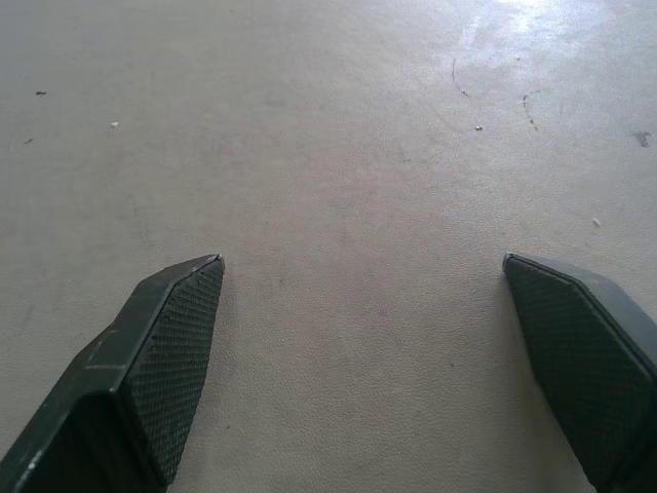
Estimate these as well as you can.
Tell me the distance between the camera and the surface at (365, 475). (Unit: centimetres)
8.3 cm
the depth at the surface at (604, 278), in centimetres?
7.4 cm
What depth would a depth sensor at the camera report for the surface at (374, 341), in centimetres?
9.6 cm
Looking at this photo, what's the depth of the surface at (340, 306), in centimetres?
10.1 cm
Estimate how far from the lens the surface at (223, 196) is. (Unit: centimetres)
12.0 cm
